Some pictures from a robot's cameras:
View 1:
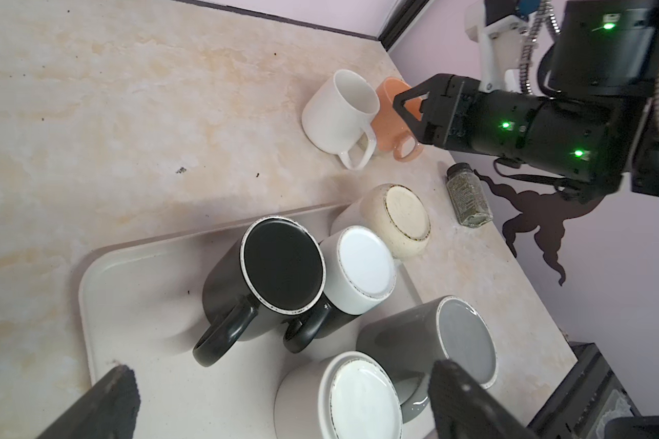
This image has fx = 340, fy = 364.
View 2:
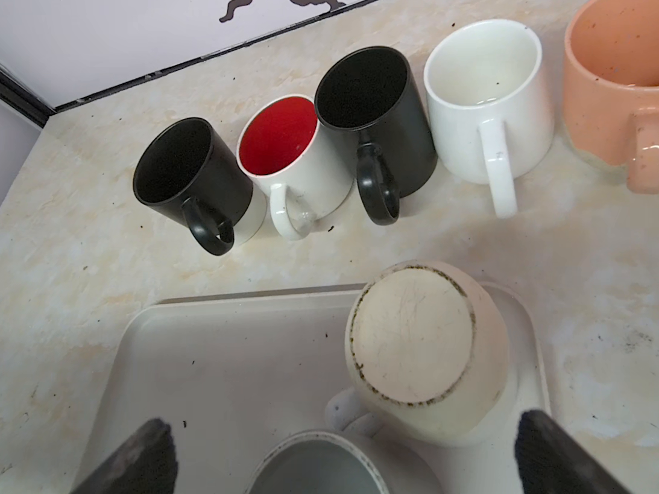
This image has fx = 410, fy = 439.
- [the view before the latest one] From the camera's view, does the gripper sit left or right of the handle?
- right
